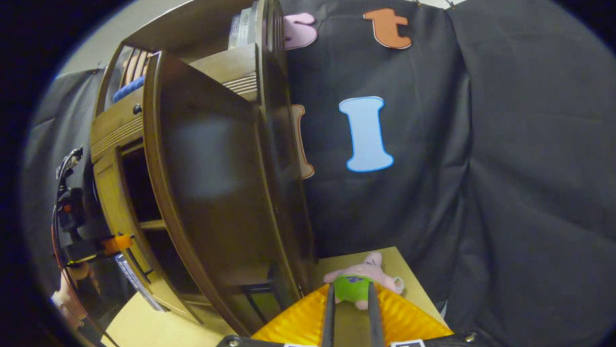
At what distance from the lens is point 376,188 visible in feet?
2.36

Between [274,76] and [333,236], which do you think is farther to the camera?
[333,236]

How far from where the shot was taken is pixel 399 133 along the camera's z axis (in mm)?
701

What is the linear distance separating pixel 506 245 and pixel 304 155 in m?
0.84

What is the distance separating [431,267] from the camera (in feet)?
2.52

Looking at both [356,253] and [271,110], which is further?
[356,253]

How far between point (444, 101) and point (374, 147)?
37.2 centimetres

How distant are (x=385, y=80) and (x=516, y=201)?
68.6 cm

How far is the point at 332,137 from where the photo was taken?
71.2cm

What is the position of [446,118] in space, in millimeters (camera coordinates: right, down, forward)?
(523, -265, 691)

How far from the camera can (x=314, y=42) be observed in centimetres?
67.9

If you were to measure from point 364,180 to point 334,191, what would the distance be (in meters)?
0.11

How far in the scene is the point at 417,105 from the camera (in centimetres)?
69.1

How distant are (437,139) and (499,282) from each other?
72.9 cm

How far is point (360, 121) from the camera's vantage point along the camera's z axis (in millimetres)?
703

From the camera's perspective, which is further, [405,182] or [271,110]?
[405,182]

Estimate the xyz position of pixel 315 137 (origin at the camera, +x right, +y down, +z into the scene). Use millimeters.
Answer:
(21, -138, 714)

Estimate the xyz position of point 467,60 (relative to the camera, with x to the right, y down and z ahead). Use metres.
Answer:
(0.634, -0.594, 0.615)

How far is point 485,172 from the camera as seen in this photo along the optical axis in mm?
625

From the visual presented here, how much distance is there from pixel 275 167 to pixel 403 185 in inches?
20.63

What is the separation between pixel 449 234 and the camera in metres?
0.75
